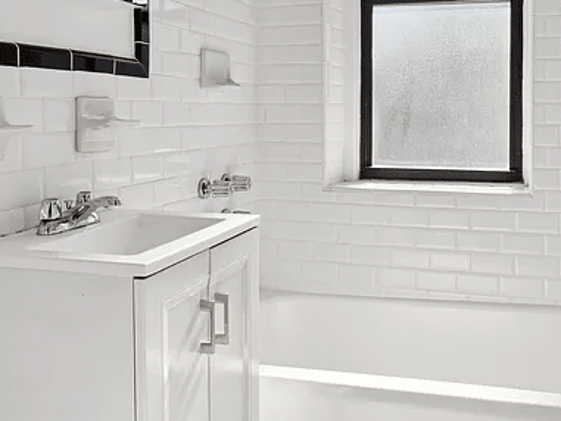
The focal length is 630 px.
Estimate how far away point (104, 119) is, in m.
1.589
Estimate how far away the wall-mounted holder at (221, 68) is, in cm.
227.9
